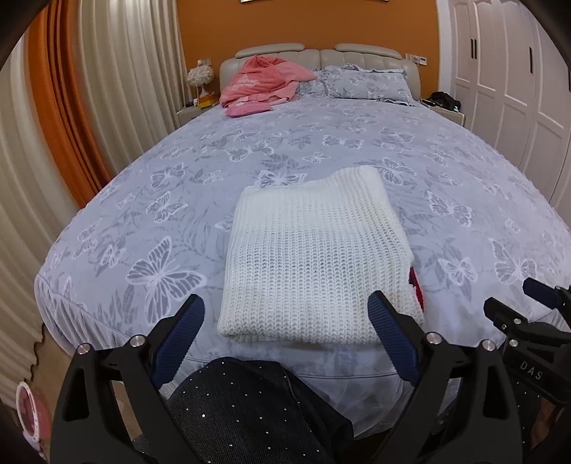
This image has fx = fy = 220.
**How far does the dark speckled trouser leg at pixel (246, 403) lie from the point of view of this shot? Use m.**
The depth is 0.143 meters.

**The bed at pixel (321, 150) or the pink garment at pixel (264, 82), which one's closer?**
The bed is nearer.

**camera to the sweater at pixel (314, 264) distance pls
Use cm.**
Close to 22.4 centimeters.

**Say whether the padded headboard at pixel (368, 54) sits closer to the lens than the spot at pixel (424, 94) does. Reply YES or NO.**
YES

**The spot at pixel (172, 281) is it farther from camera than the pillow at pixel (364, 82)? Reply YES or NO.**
NO

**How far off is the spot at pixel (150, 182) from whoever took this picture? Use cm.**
54.7 centimeters or so.

